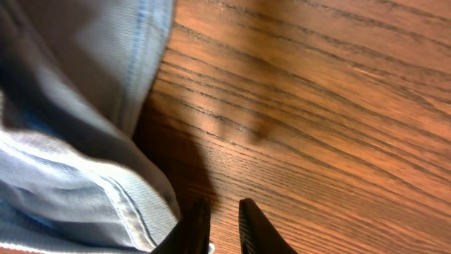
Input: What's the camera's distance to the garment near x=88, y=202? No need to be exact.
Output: 122 mm
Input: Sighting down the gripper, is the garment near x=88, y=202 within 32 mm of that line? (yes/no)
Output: No
